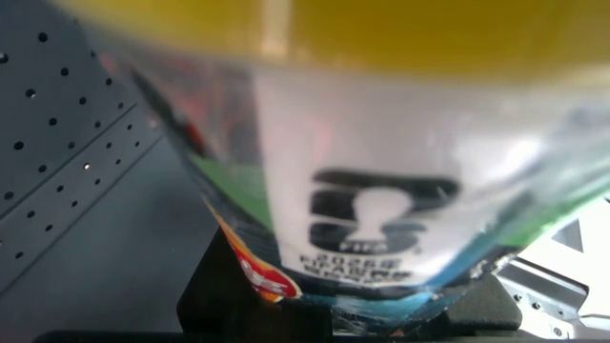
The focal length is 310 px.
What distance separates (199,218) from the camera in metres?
0.298

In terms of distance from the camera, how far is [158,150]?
12.28 inches

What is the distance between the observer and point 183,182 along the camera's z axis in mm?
311

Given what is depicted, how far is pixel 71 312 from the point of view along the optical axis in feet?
0.774

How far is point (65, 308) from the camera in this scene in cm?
23.6
